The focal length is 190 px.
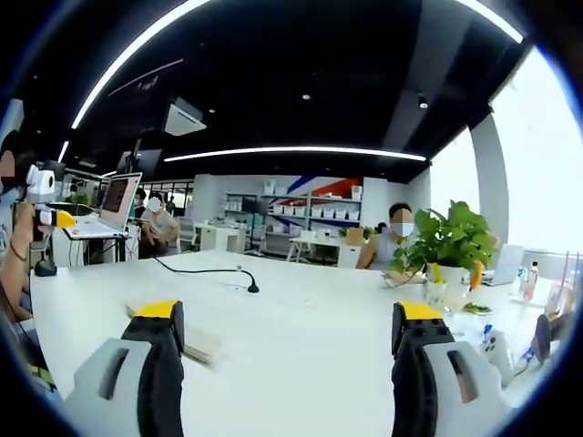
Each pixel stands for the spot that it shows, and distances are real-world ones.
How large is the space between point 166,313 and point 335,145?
3964 mm

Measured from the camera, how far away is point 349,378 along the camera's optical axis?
0.20m

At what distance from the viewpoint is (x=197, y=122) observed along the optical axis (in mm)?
2679

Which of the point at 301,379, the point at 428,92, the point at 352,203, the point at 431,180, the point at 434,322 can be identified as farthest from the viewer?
the point at 352,203

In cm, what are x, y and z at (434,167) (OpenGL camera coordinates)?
(293.9, 102.0, -295.8)

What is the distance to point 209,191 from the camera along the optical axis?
5.47 meters

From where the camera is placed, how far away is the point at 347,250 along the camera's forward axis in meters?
2.71

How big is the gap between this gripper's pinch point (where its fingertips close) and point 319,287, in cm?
60.7

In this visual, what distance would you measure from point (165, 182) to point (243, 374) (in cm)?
634.7

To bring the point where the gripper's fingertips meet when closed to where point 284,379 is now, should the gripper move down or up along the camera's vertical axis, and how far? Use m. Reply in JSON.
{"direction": "down", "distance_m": 0.174}

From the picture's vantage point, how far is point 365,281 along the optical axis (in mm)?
786

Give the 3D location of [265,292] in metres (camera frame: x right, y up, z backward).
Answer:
(-0.076, -0.237, -0.577)

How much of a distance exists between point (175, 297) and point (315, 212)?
470.2cm

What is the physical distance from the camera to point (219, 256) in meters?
1.05

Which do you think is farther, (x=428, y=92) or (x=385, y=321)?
(x=428, y=92)

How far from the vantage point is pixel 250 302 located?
0.48m

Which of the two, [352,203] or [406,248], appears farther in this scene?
[352,203]

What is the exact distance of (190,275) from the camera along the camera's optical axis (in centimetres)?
62.1

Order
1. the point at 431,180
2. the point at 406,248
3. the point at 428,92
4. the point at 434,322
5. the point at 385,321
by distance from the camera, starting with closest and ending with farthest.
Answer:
the point at 434,322 → the point at 385,321 → the point at 406,248 → the point at 428,92 → the point at 431,180

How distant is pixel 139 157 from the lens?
151.8 cm

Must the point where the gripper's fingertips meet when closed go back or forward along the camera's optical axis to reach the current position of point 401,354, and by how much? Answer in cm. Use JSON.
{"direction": "back", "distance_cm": 6.8}

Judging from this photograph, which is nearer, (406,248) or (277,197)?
(406,248)

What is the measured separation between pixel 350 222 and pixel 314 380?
15.638ft

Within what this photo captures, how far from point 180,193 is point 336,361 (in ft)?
20.18

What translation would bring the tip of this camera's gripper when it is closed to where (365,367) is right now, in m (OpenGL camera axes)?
(0.113, -0.187, -0.096)

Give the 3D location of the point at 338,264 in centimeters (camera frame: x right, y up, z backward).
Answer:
(72.1, -67.8, -270.7)

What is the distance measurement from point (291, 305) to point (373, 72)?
7.882 ft
